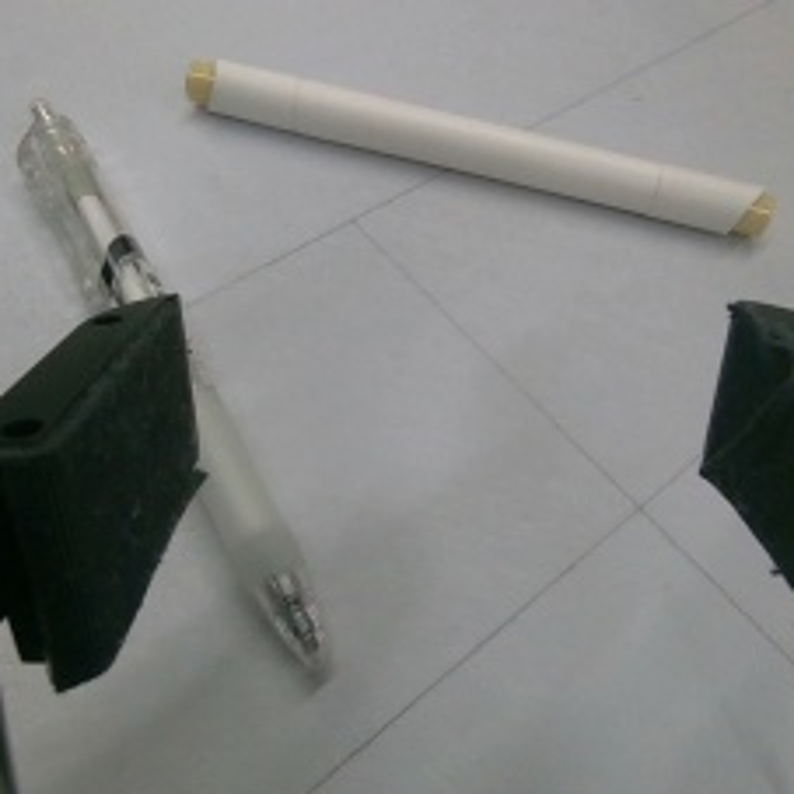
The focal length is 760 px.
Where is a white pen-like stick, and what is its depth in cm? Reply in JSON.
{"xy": [708, 201], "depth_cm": 18.0}
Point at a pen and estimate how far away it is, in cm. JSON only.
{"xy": [54, 159], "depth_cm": 17.4}
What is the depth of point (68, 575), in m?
0.077
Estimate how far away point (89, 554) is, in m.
0.080
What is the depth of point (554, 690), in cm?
12.9
